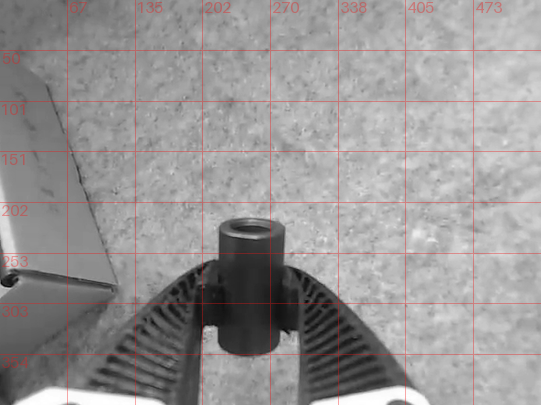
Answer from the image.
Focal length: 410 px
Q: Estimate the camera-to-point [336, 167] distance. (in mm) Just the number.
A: 171
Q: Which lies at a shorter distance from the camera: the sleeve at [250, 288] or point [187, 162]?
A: sleeve at [250, 288]
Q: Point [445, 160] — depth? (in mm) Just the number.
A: 156
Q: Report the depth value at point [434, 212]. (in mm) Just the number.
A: 152
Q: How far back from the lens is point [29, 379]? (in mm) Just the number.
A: 198
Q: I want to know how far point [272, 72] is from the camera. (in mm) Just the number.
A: 197
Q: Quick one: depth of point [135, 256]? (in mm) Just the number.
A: 195
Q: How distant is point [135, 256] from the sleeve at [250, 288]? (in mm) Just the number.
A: 105
